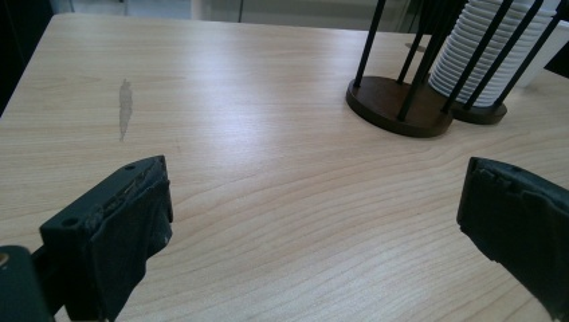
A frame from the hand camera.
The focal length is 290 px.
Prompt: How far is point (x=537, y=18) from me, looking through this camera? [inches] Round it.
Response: Its depth is about 10 inches.

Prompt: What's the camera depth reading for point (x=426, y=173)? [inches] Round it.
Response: Somewhere near 9 inches.

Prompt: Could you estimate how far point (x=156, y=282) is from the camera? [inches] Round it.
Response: I'd say 5 inches.

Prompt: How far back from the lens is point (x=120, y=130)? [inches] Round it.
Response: Roughly 8 inches.

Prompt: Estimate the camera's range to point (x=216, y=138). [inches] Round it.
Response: About 8 inches from the camera.

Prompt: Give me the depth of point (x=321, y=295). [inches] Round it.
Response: Estimated at 5 inches.

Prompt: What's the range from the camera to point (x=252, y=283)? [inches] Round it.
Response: Its depth is about 5 inches.

